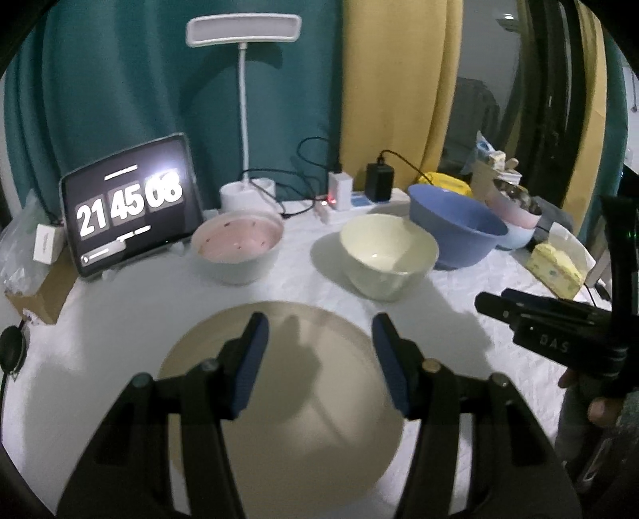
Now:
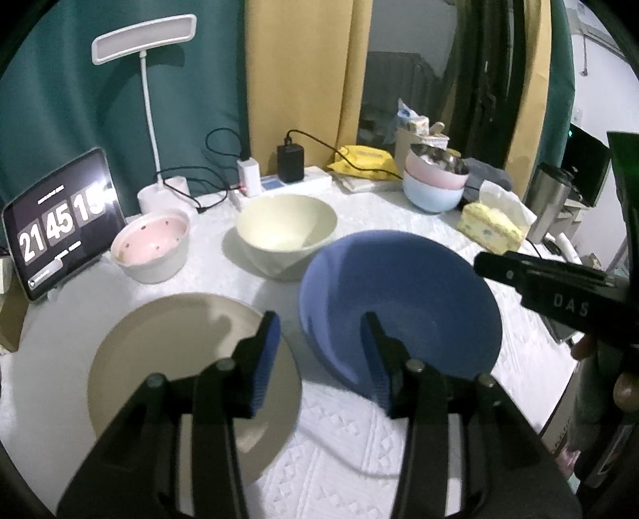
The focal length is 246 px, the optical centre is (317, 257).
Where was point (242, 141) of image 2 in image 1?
[330, 153]
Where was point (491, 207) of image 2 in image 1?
[557, 249]
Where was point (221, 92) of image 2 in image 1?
[316, 101]
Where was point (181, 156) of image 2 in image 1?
[270, 158]
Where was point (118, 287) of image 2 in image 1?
[191, 281]
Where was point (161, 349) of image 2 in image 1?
hidden
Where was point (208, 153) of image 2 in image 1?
[297, 160]
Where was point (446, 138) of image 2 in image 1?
[519, 175]
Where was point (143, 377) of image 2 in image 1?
hidden
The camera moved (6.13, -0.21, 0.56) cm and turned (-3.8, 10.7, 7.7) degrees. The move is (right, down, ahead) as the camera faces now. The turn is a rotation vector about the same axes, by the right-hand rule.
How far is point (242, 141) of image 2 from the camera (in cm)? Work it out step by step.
Same point in image 1: (330, 153)
Lens distortion: too large to triangulate
Depth: about 41.7 cm
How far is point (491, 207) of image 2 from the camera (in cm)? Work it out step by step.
Same point in image 1: (557, 249)
Lens distortion: too large to triangulate
Depth: about 33.1 cm
